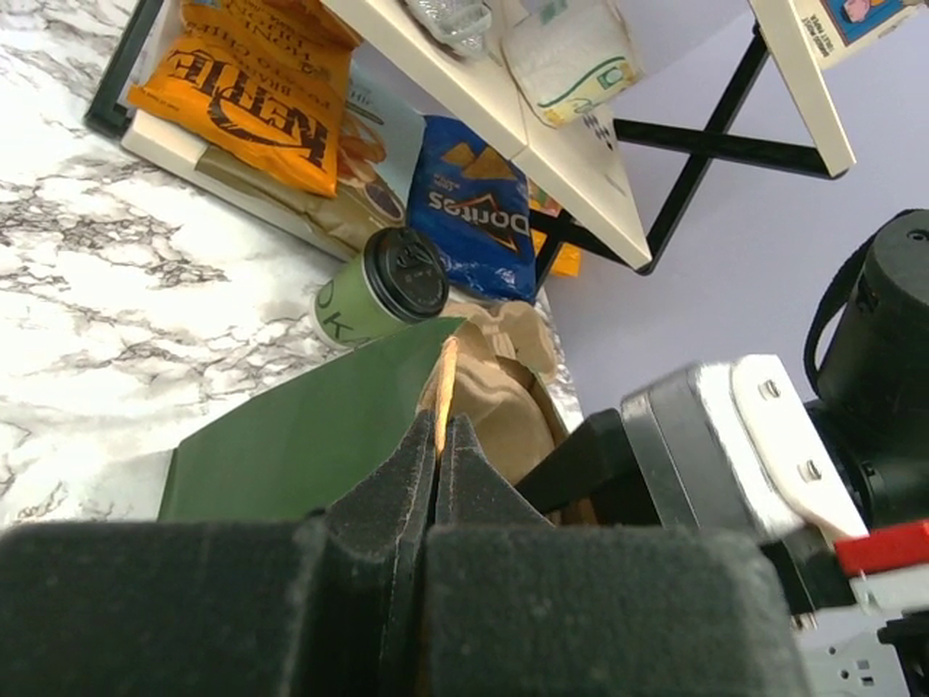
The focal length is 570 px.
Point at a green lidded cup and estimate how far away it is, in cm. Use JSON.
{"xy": [381, 286], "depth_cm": 46.2}
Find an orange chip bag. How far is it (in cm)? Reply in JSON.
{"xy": [254, 87], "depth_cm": 48.1}
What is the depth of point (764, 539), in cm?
11.6
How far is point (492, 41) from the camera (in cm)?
50.8
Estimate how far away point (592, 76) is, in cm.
48.8
